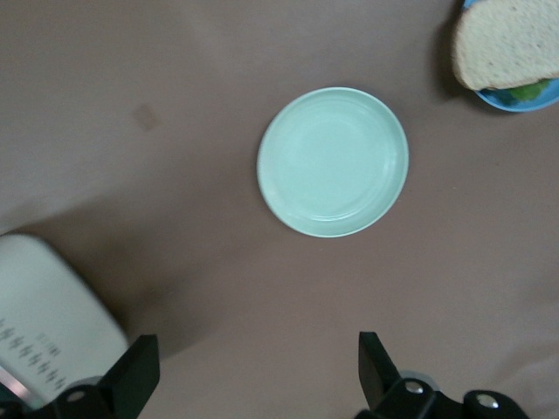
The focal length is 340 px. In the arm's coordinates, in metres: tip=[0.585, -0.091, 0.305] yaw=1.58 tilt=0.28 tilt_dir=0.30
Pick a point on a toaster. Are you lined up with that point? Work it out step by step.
Toaster: pixel (44, 305)
Where the gripper would land: (254, 177)
Gap right in the picture ≈ -0.257 m
Gap up in the picture ≈ -0.122 m
Picture right, in the arm's axes = (cos(yaw), sin(yaw)) = (cos(1.58), sin(1.58)) = (-0.009, 1.000)
Picture up, in the arm's axes = (-sin(yaw), cos(yaw)) = (-1.000, -0.009)
Move = gap right · picture right + gap up · picture up = -0.257 · (-0.009, 1.000) + (-0.122) · (-1.000, -0.009) = (0.124, -0.256) m
Goal = tip + move = (0.585, -0.091) + (0.124, -0.256) = (0.709, -0.347) m
Distance to move = √(0.124² + (-0.256)²) = 0.284 m
Lined up (within 0.02 m)? 0.284 ≥ 0.02, so no
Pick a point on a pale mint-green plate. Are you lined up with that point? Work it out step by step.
Pale mint-green plate: pixel (332, 161)
Where the gripper would land: (254, 177)
Gap right in the picture ≈ 0.106 m
Gap up in the picture ≈ 0.018 m
Picture right, in the arm's axes = (cos(yaw), sin(yaw)) = (cos(1.58), sin(1.58)) = (-0.009, 1.000)
Picture up, in the arm's axes = (-sin(yaw), cos(yaw)) = (-1.000, -0.009)
Move = gap right · picture right + gap up · picture up = 0.106 · (-0.009, 1.000) + 0.018 · (-1.000, -0.009) = (-0.019, 0.106) m
Goal = tip + move = (0.585, -0.091) + (-0.019, 0.106) = (0.566, 0.015) m
Distance to move = √((-0.019)² + 0.106²) = 0.108 m
Lined up (within 0.02 m)? 0.108 ≥ 0.02, so no
